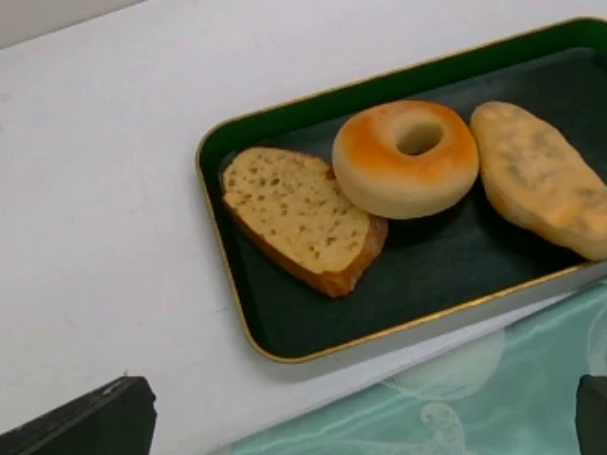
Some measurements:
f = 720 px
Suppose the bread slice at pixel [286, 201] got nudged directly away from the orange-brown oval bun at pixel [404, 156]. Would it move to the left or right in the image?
left

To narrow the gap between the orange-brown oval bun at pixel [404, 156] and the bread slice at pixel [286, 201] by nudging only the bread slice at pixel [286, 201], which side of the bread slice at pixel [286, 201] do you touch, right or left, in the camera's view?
left

